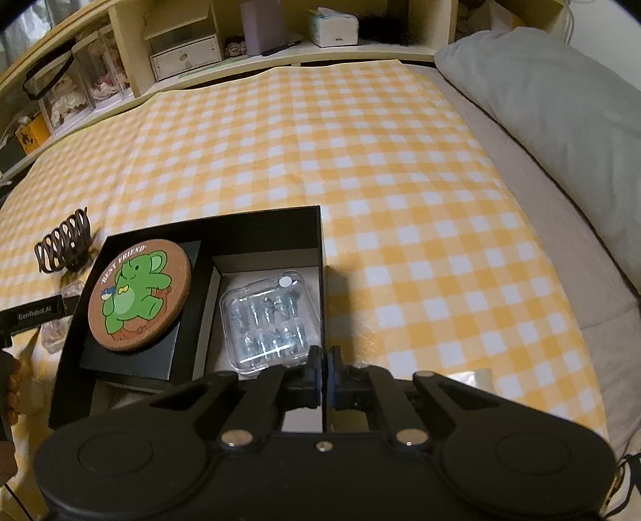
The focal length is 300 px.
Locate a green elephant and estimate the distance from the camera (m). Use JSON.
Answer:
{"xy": [138, 295], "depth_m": 0.183}

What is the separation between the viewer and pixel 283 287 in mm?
229

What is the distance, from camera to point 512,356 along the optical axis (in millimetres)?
198

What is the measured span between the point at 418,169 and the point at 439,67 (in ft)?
1.161

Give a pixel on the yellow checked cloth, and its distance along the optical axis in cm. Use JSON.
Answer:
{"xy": [361, 140], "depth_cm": 34.5}

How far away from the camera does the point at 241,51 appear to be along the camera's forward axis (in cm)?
53.1

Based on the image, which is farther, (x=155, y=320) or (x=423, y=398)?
(x=155, y=320)

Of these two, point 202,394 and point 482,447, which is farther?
point 202,394

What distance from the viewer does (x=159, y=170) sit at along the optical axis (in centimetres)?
35.2

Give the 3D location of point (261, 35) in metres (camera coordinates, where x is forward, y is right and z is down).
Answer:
(0.479, -0.141, -0.530)

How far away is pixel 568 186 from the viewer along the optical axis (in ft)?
0.922

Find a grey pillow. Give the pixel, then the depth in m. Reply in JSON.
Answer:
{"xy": [553, 104], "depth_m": 0.269}

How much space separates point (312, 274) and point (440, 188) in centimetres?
17.1

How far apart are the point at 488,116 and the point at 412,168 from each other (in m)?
0.238

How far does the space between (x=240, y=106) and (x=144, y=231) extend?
0.315m

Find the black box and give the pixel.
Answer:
(317,241)

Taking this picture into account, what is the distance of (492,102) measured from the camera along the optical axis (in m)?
0.354

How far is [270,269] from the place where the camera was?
25.3 cm

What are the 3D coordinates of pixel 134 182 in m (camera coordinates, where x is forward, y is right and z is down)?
(0.342, -0.271, -0.134)

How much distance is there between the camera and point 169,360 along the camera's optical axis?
0.163 m

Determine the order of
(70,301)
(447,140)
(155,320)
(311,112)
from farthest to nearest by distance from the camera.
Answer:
1. (311,112)
2. (447,140)
3. (70,301)
4. (155,320)
